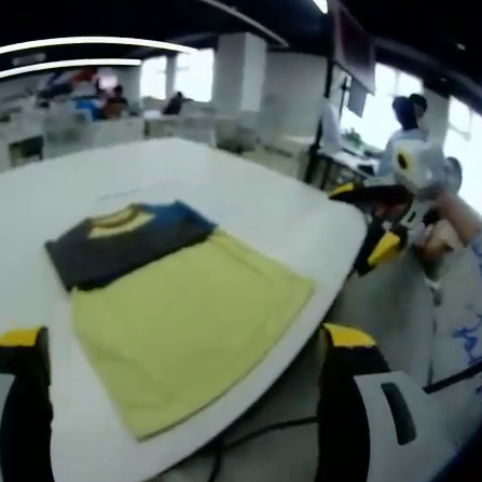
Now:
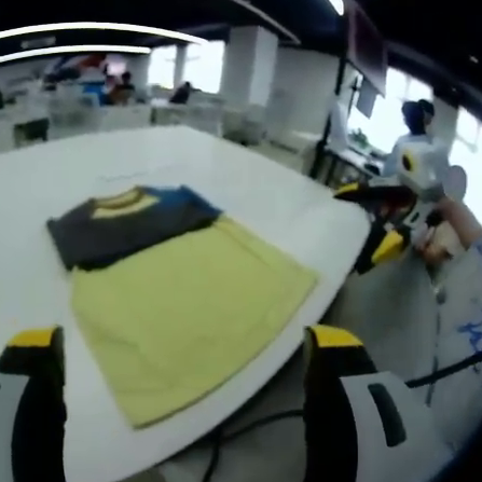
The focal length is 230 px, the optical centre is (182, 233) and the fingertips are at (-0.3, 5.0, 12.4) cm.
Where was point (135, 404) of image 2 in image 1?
[138, 418]
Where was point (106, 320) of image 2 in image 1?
[106, 339]
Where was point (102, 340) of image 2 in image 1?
[104, 357]
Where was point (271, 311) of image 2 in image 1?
[269, 320]
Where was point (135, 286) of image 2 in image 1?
[133, 304]
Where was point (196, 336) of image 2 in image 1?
[194, 351]
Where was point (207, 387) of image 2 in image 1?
[207, 399]
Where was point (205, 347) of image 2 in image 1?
[203, 361]
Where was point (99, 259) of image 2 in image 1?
[97, 279]
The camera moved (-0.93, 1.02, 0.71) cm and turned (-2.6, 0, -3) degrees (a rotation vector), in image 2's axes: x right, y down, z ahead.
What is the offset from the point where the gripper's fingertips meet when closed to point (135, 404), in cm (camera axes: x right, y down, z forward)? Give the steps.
Match in image 1: (138, 418)
Lens distortion: too large to triangulate
Estimated depth: about 18.1 cm
Right of the camera: about -4.7 cm
Down from the camera: about 17.3 cm
From the fingertips = (right, down, depth) - fingertips = (-4.7, 17.3, 18.1) - (-0.3, 5.0, 12.4) = (-4.4, 12.3, 5.7) cm
Between the fingers? no
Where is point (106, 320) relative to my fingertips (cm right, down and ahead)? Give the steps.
Match in image 1: (106, 339)
Lens distortion: too large to triangulate
Estimated depth: about 26.0 cm
Right of the camera: about -9.4 cm
Down from the camera: about 10.9 cm
From the fingertips = (right, down, depth) - fingertips = (-9.4, 10.9, 26.0) - (-0.3, 5.0, 12.4) = (-9.1, 5.9, 13.6) cm
Between the fingers? no
